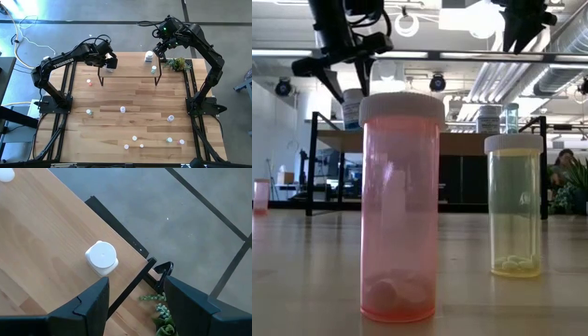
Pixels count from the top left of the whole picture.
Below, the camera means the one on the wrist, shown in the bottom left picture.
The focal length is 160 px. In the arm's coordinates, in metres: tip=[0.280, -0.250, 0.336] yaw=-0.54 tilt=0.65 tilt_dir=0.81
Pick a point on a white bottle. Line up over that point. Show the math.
White bottle: at (101, 257)
Going straight down, the gripper lands at: (112, 293)
Error right in the picture ≈ -0.025 m
Error up in the picture ≈ 0.046 m
Picture right, in the arm's axes = (cos(yaw), sin(yaw)) = (cos(-0.54), sin(-0.54)) = (0.858, -0.514)
Picture up, in the arm's axes = (-sin(yaw), cos(yaw)) = (0.514, 0.858)
Move = error right × picture right + error up × picture up = -0.025 × (0.858, -0.514) + 0.046 × (0.514, 0.858) = (0.002, 0.052) m
Target = tip + move = (0.280, -0.250) + (0.002, 0.052) = (0.282, -0.198) m
Distance to move = √(0.002² + 0.052²) = 0.052 m
Lined up to begin with (within 0.02 m)? 0.052 ≥ 0.02, so no
